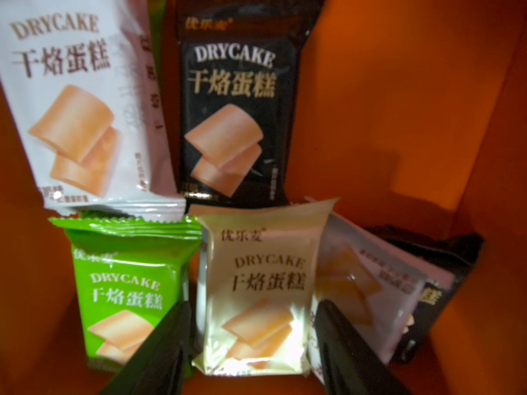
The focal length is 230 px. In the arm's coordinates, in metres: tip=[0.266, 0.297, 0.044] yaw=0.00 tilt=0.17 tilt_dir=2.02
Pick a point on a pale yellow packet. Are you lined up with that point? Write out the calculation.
Pale yellow packet: at (263, 267)
Spot straight below the gripper: (251, 312)
Offset right in the picture ≈ 0.004 m
Offset up in the picture ≈ 0.019 m
Picture right, in the arm's axes = (cos(yaw), sin(yaw)) = (cos(0.00), sin(0.00)) = (1.000, 0.000)
Picture up, in the arm's axes = (-sin(yaw), cos(yaw)) = (0.000, 1.000)
Move = offset right × picture right + offset up × picture up = 0.004 × (1.000, 0.000) + 0.019 × (0.000, 1.000) = (0.004, 0.019) m
New position = tip + move = (0.266, 0.297) + (0.004, 0.019) = (0.270, 0.316) m
Length of the move = √(0.004² + 0.019²) = 0.019 m
Lined up (within 0.02 m)? 0.019 < 0.02, so yes
